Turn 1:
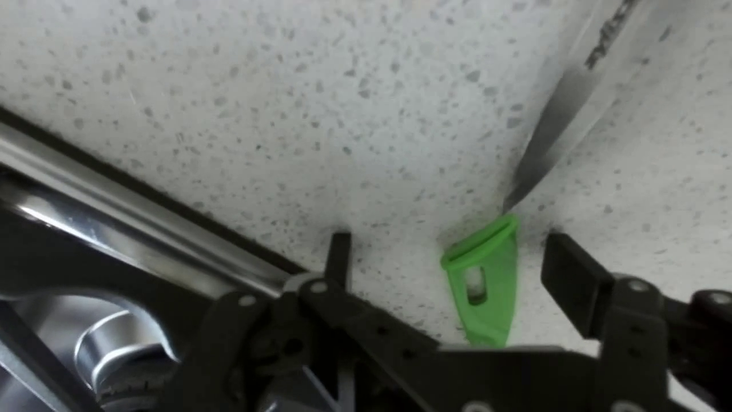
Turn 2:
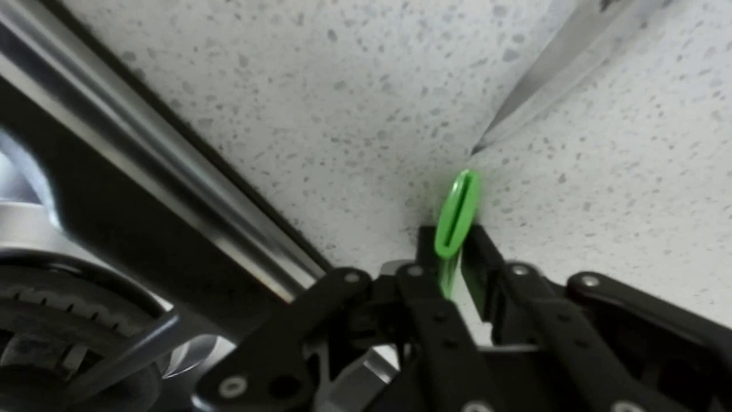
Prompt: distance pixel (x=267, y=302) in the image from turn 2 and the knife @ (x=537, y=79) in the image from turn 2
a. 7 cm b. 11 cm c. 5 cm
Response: b

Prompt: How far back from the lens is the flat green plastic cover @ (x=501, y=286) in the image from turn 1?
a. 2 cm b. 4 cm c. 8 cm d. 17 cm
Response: d

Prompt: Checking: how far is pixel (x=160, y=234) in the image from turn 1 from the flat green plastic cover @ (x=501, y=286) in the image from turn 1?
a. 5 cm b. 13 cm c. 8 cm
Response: b

